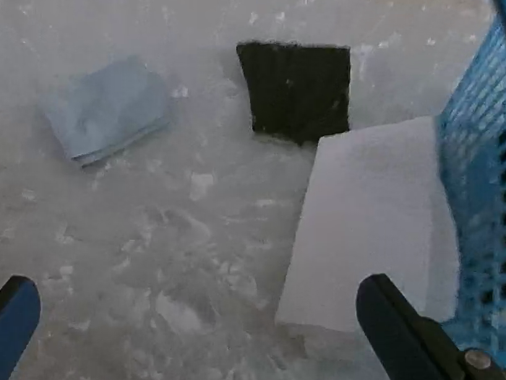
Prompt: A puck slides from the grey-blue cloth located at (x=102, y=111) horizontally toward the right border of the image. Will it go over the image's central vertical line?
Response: Yes.

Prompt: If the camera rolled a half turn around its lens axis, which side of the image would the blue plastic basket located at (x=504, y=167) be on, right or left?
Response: Left.

